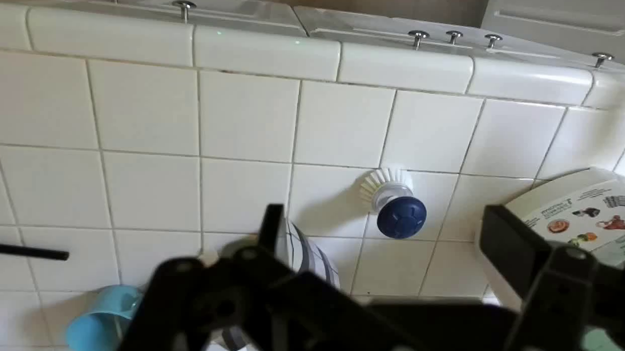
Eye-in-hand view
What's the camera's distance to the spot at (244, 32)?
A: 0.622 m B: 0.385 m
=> B: 0.385 m
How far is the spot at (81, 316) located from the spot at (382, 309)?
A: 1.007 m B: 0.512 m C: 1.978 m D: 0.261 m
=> B: 0.512 m
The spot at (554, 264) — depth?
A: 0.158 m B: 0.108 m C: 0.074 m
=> B: 0.108 m
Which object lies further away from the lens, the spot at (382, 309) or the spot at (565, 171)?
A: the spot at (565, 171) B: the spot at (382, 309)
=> A: the spot at (565, 171)
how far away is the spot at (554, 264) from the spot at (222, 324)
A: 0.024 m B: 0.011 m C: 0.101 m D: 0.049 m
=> C: 0.101 m
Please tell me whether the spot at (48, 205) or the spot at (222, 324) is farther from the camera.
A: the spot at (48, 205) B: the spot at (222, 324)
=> A: the spot at (48, 205)
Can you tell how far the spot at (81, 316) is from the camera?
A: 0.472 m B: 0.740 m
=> A: 0.472 m
